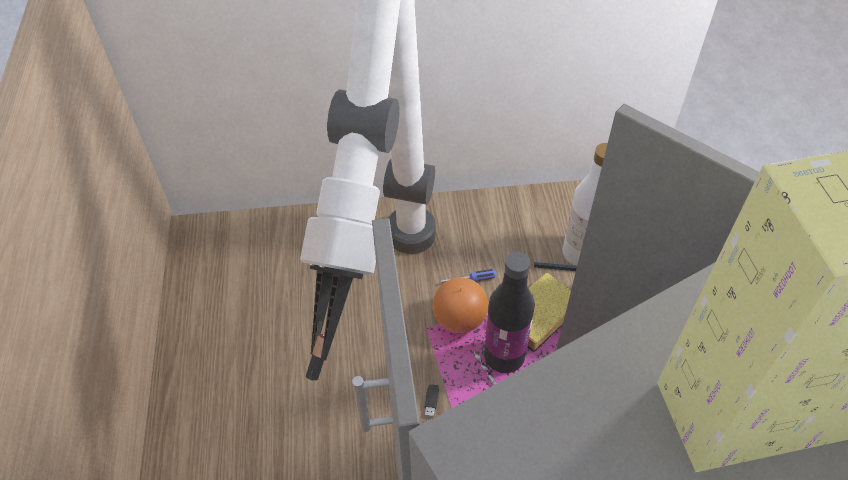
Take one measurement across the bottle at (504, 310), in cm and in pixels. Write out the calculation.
Physical size ≈ 5.7 cm
Endpoints: (488, 309), (532, 314)
Size in the image = sqrt((532 - 488)^2 + (314 - 309)^2) = 44 px
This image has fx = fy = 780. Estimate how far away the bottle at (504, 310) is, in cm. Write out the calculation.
Distance from the camera = focal length * physical size / size in the image = 780 * 5.7 / 44 = 101.0 cm
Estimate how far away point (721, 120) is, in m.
2.574
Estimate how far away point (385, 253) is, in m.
0.591
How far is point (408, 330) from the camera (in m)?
1.160
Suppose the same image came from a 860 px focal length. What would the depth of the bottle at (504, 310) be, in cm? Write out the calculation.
Distance from the camera = focal length * physical size / size in the image = 860 * 5.7 / 44 = 111.4 cm
